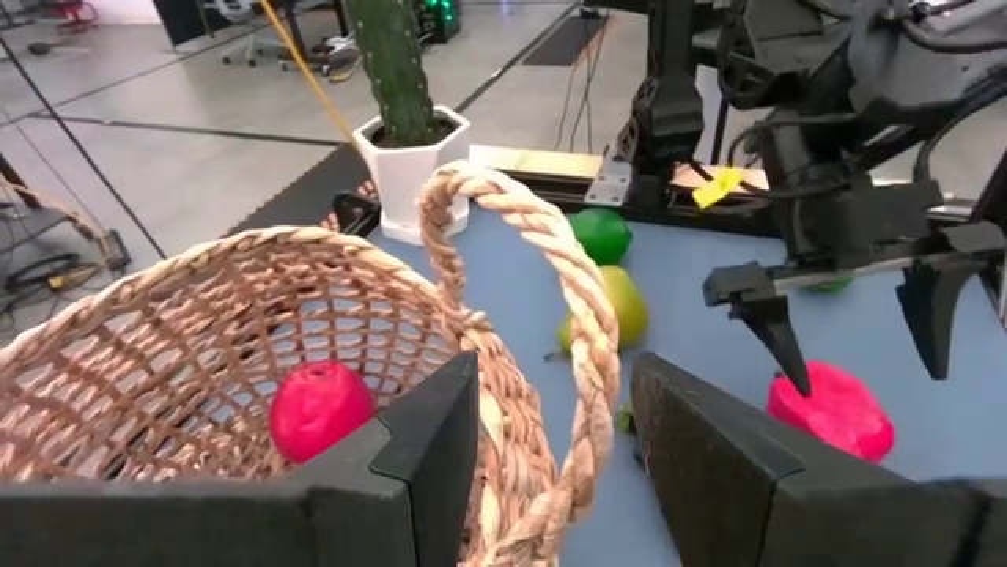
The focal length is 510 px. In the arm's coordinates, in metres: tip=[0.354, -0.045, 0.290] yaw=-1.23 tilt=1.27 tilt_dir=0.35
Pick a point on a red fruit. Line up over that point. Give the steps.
Red fruit: at (323, 403)
Where the gripper would land: below the picture
Gap right in the picture ≈ -0.159 m
Gap up in the picture ≈ 0.175 m
Picture right, in the arm's axes = (cos(yaw), sin(yaw)) = (cos(-1.23), sin(-1.23)) = (0.334, -0.942)
Picture up, in the arm's axes = (-sin(yaw), cos(yaw)) = (0.942, 0.334)
Move = gap right × picture right + gap up × picture up = -0.159 × (0.334, -0.942) + 0.175 × (0.942, 0.334) = (0.112, 0.208) m
Target = tip + move = (0.354, -0.045) + (0.112, 0.208) = (0.466, 0.163) m
Length of the move = √(0.112² + 0.208²) = 0.236 m
Lined up before moving (within 0.02 m)? 0.236 ≥ 0.02, so no
